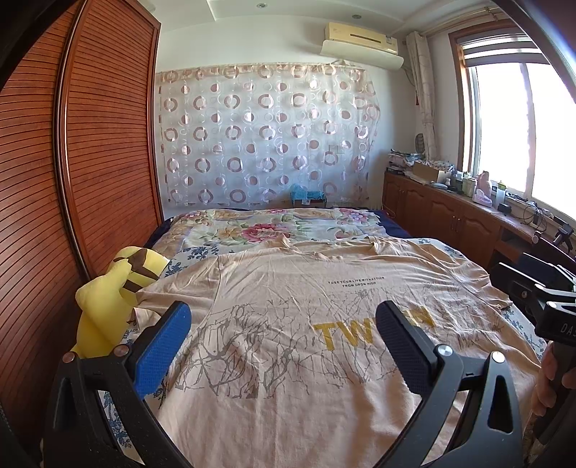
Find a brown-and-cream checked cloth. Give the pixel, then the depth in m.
Not in the image.
Is a peach T-shirt in the frame? (yes/no)
Yes.
